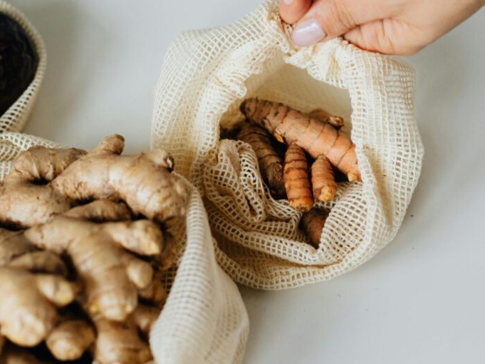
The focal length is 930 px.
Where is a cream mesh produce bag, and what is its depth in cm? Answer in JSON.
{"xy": [235, 168], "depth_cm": 60.1}
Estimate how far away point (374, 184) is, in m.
0.58
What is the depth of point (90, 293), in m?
0.48
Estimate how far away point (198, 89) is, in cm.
60.6
